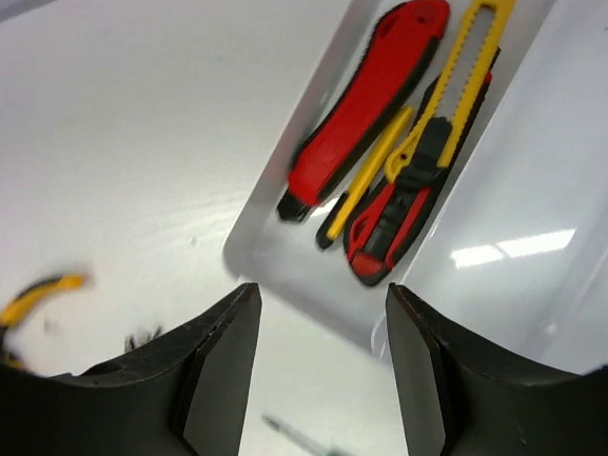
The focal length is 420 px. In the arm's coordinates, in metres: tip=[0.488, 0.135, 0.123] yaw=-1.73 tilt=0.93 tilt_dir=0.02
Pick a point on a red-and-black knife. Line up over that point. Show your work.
Red-and-black knife: pixel (393, 220)
Going straight down, the gripper lands at: (362, 280)
Gap right in the picture ≈ 0.019 m
Gap up in the picture ≈ 0.035 m
Picture right, in the arm's axes = (cos(yaw), sin(yaw)) = (cos(-1.73), sin(-1.73)) = (-0.159, -0.987)
Picture up, in the arm's axes = (-sin(yaw), cos(yaw)) = (0.987, -0.159)
Move = gap right × picture right + gap up × picture up = 0.019 × (-0.159, -0.987) + 0.035 × (0.987, -0.159) = (0.032, -0.024) m
Goal = tip + move = (0.488, 0.135) + (0.032, -0.024) = (0.520, 0.111) m
Distance to move = √(0.032² + (-0.024)²) = 0.040 m
Lined up before the move (within 0.02 m)? 0.040 ≥ 0.02, so no
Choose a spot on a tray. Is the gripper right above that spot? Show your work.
Tray: pixel (577, 142)
Going straight down, the gripper lands at: (362, 280)
Gap right in the picture ≈ 0.122 m
Gap up in the picture ≈ 0.078 m
Picture right, in the arm's axes = (cos(yaw), sin(yaw)) = (cos(-1.73), sin(-1.73)) = (-0.159, -0.987)
Picture up, in the arm's axes = (-sin(yaw), cos(yaw)) = (0.987, -0.159)
Move = gap right × picture right + gap up × picture up = 0.122 × (-0.159, -0.987) + 0.078 × (0.987, -0.159) = (0.058, -0.133) m
Goal = tip + move = (0.488, 0.135) + (0.058, -0.133) = (0.546, 0.002) m
Distance to move = √(0.058² + (-0.133)²) = 0.145 m
Lined up (within 0.02 m)? 0.145 ≥ 0.02, so no
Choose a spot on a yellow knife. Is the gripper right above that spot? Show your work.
Yellow knife: pixel (456, 84)
Going straight down, the gripper lands at: (362, 280)
Gap right in the picture ≈ 0.055 m
Gap up in the picture ≈ 0.110 m
Picture right, in the arm's axes = (cos(yaw), sin(yaw)) = (cos(-1.73), sin(-1.73)) = (-0.159, -0.987)
Picture up, in the arm's axes = (-sin(yaw), cos(yaw)) = (0.987, -0.159)
Move = gap right × picture right + gap up × picture up = 0.055 × (-0.159, -0.987) + 0.110 × (0.987, -0.159) = (0.100, -0.072) m
Goal = tip + move = (0.488, 0.135) + (0.100, -0.072) = (0.588, 0.063) m
Distance to move = √(0.100² + (-0.072)²) = 0.123 m
Lined up (within 0.02 m)? 0.123 ≥ 0.02, so no
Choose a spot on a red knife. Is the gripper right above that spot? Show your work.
Red knife: pixel (367, 105)
Going straight down, the gripper lands at: (362, 280)
Gap right in the picture ≈ 0.005 m
Gap up in the picture ≈ 0.103 m
Picture right, in the arm's axes = (cos(yaw), sin(yaw)) = (cos(-1.73), sin(-1.73)) = (-0.159, -0.987)
Picture up, in the arm's axes = (-sin(yaw), cos(yaw)) = (0.987, -0.159)
Move = gap right × picture right + gap up × picture up = 0.005 × (-0.159, -0.987) + 0.103 × (0.987, -0.159) = (0.101, -0.021) m
Goal = tip + move = (0.488, 0.135) + (0.101, -0.021) = (0.589, 0.114) m
Distance to move = √(0.101² + (-0.021)²) = 0.103 m
Lined up (within 0.02 m)? 0.103 ≥ 0.02, so no
